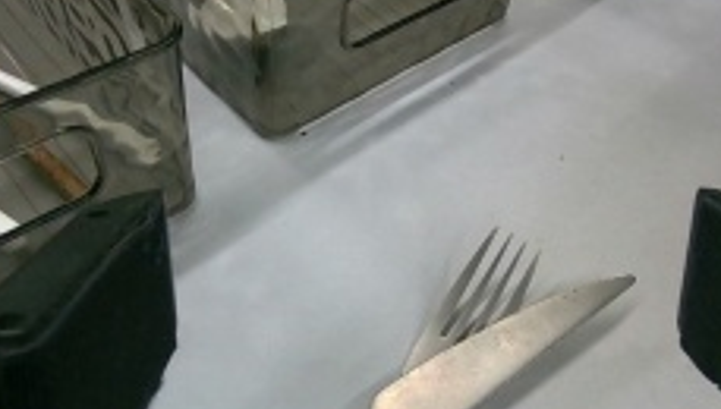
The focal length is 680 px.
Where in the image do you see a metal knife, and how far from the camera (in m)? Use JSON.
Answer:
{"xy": [448, 397], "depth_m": 0.203}

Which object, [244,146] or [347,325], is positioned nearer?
[347,325]

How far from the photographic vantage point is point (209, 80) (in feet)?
0.933

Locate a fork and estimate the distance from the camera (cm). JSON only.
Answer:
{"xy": [476, 287], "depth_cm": 22.9}

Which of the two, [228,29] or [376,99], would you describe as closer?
[228,29]

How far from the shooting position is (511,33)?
33.2 centimetres

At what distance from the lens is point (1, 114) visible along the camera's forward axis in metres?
0.168

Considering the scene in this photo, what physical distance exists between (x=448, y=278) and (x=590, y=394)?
0.059 m

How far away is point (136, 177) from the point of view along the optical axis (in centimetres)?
21.8

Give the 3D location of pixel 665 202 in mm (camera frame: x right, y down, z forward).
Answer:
(123, -1, 271)

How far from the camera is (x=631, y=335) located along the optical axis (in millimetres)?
232

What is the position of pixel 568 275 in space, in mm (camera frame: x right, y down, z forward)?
(75, 25, 245)

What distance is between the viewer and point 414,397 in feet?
0.663

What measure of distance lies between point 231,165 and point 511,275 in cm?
11.3

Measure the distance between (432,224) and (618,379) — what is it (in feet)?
0.269

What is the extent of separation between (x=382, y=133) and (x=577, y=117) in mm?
89

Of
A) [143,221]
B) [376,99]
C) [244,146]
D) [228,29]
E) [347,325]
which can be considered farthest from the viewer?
[376,99]

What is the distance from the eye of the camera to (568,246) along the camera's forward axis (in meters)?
0.253

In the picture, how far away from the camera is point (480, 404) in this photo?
0.210 metres
